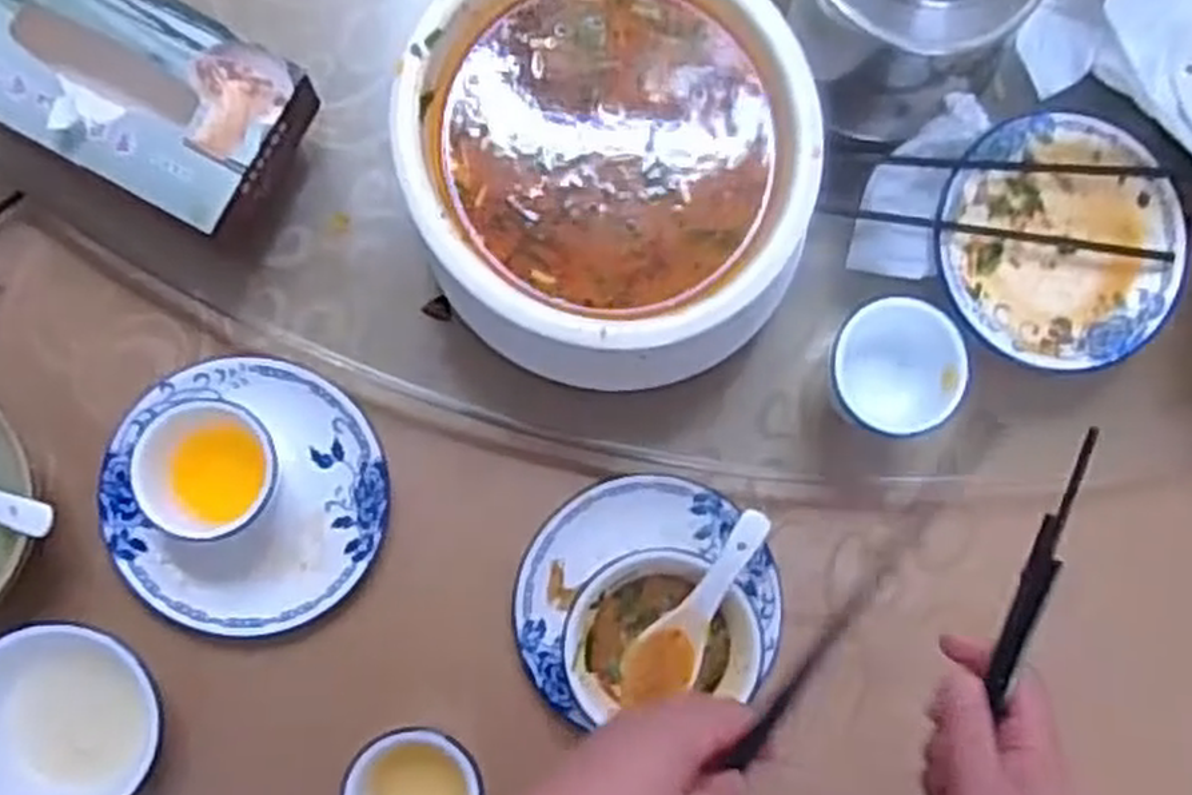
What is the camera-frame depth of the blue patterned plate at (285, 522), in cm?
60.6
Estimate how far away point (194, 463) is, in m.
0.558
